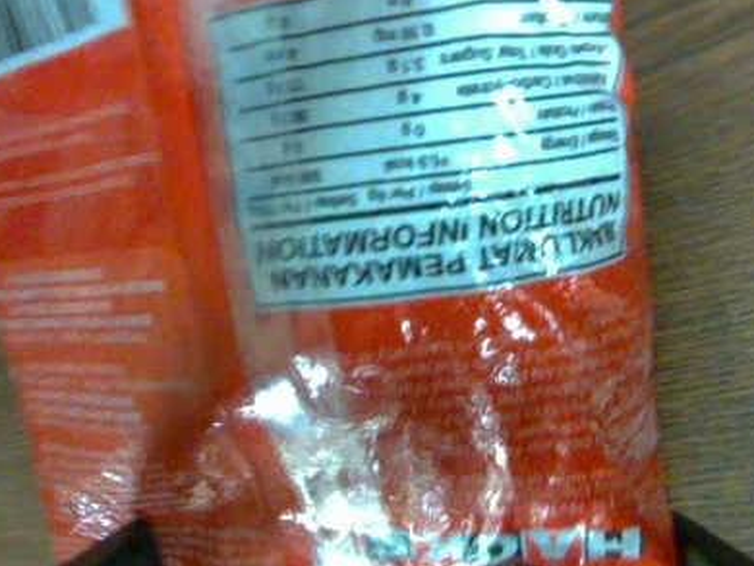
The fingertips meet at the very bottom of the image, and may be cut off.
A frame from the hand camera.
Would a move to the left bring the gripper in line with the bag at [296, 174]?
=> Yes.
